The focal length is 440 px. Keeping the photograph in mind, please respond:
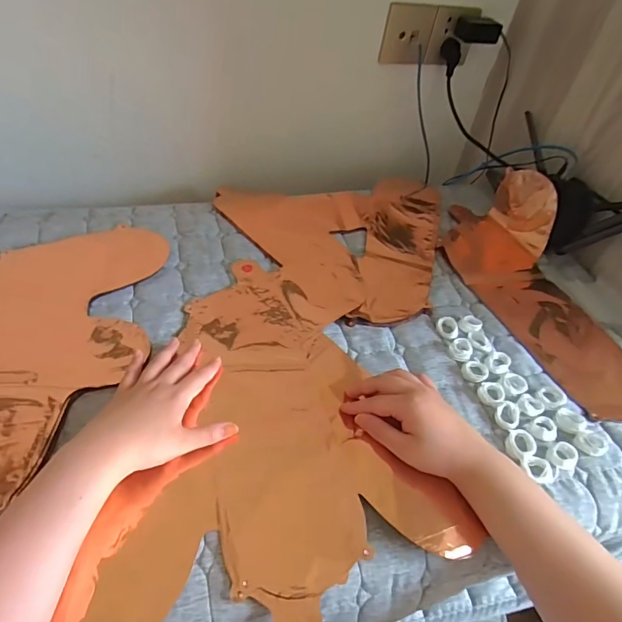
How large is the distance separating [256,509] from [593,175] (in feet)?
2.217

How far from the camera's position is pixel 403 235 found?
0.706 metres

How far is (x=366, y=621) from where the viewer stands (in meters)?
0.404

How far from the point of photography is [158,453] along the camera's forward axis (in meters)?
0.403

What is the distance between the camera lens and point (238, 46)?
0.777m

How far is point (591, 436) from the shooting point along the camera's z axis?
0.487 metres

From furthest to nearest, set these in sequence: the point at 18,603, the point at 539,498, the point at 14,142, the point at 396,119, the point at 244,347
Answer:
the point at 396,119, the point at 14,142, the point at 244,347, the point at 539,498, the point at 18,603

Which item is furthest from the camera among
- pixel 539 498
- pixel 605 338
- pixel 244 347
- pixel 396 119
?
pixel 396 119

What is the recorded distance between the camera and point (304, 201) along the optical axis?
0.762 m

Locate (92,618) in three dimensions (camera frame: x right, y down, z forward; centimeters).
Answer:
(-17.4, 24.4, 33.9)

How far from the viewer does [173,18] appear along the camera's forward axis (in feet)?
2.393

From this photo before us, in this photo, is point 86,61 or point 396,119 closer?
point 86,61

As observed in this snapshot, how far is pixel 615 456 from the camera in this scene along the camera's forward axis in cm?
47.8

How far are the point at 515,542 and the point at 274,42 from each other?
82.7 centimetres

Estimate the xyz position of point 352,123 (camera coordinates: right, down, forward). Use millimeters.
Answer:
(79, -356, 834)

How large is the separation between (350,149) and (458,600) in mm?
754

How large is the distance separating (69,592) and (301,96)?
809mm

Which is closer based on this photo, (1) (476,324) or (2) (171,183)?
(1) (476,324)

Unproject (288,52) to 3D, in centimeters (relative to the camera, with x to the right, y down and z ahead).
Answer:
(-4.1, -46.4, 78.8)

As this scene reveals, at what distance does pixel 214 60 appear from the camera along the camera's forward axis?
778 millimetres

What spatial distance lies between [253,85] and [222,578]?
2.565 feet

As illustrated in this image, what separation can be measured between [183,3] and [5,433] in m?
0.703

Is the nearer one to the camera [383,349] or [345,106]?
[383,349]
